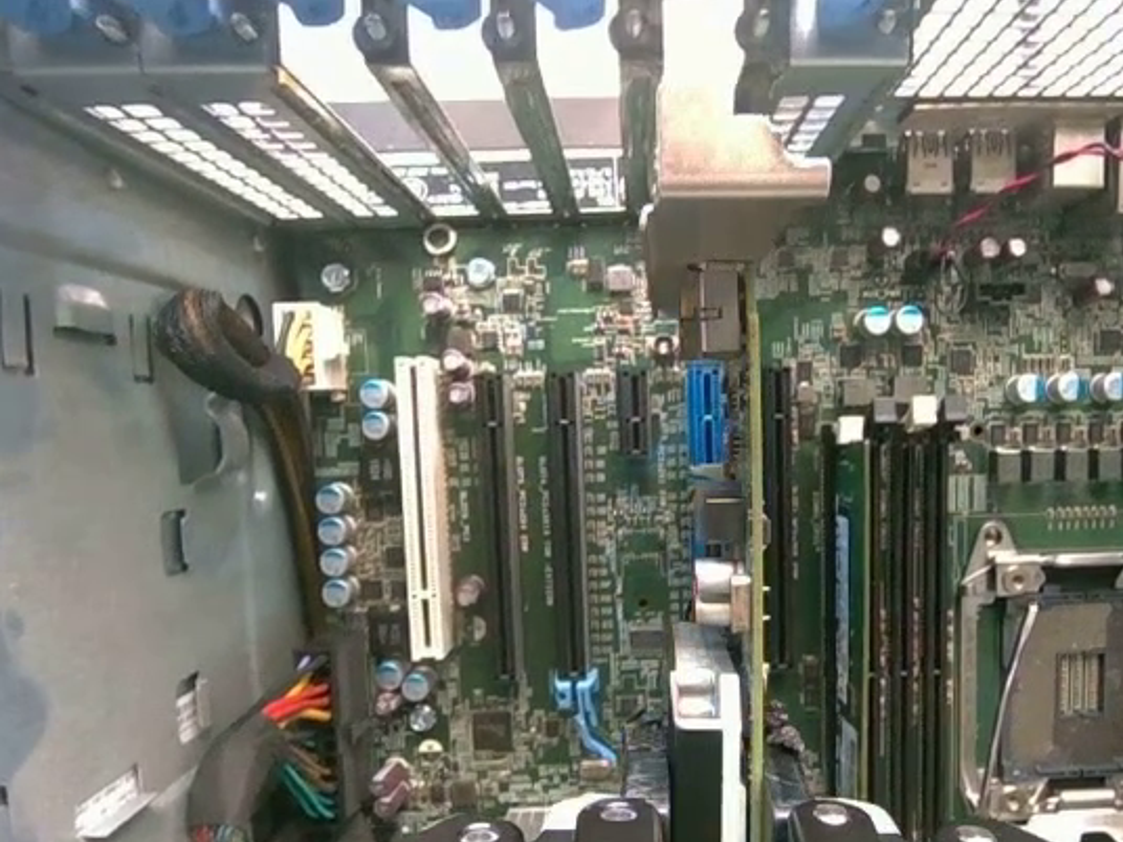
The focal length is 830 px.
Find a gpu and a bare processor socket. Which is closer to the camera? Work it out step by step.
Gpu: at (702, 769), depth ≈ 12.4 cm
Bare processor socket: at (1088, 685), depth ≈ 25.6 cm
Depths: 12.4 < 25.6
Closer: gpu
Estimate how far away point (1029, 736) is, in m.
0.26
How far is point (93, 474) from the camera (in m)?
0.16
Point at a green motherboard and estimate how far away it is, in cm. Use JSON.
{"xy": [545, 342], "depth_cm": 24.2}
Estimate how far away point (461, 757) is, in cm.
25.1
